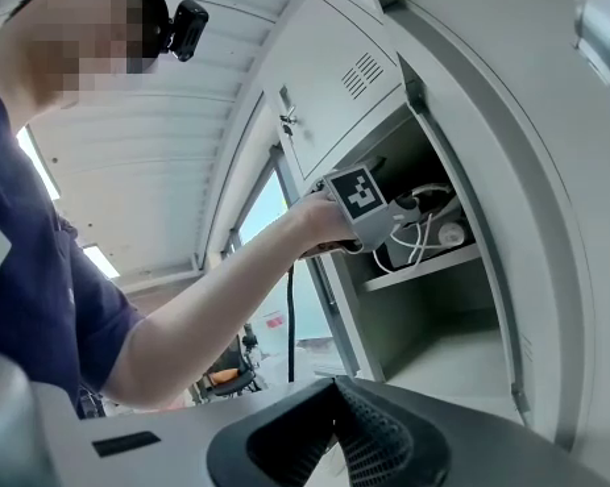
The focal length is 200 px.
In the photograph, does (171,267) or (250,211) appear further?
(171,267)

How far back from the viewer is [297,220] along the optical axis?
211mm

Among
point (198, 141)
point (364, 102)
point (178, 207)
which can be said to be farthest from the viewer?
point (178, 207)

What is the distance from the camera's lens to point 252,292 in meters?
0.197

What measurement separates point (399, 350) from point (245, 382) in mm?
2347

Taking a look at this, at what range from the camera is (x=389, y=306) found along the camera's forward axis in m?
0.403

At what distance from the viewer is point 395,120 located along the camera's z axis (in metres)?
0.252

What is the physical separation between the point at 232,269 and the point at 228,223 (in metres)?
2.946

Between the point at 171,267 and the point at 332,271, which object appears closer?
the point at 332,271

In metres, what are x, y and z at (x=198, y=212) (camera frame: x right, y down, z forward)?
(-1.580, -0.486, 2.883)

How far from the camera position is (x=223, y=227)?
298.4 centimetres

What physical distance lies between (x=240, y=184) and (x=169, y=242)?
6.557ft

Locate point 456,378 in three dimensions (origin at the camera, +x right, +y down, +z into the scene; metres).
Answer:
(0.242, 0.213, 0.218)

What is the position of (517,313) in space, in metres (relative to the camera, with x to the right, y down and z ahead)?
(0.225, 0.067, 0.132)

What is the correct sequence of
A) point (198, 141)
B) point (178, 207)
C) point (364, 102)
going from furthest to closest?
1. point (178, 207)
2. point (198, 141)
3. point (364, 102)

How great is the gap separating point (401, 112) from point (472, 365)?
0.422 m

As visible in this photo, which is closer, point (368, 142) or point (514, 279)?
point (514, 279)

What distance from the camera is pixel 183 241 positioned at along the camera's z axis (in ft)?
11.211

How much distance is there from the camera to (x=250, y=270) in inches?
7.74

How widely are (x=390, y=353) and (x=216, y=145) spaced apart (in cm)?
230.0

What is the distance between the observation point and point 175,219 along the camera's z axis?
9.074 feet

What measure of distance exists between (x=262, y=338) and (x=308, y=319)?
22.07 inches

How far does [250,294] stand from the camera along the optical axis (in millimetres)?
196
